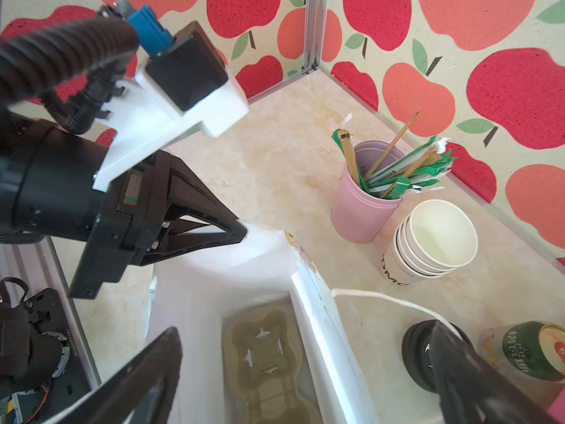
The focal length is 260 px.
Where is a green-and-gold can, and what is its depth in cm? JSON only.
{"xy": [537, 348], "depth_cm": 31.6}
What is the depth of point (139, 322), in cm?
40.7
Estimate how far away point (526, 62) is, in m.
0.410
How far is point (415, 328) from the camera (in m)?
0.395
